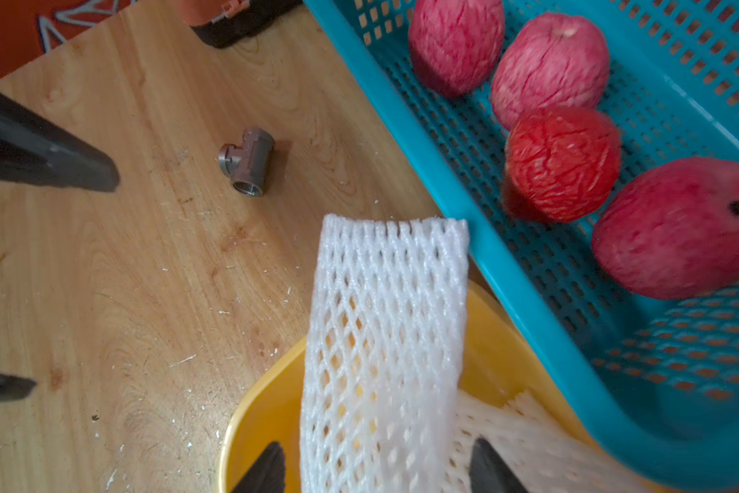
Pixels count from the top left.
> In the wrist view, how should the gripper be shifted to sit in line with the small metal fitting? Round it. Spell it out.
Left: eleven centimetres, then up: four centimetres
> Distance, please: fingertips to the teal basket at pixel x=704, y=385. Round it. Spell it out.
Fourteen centimetres
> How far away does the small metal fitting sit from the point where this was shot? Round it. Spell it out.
Twenty-six centimetres
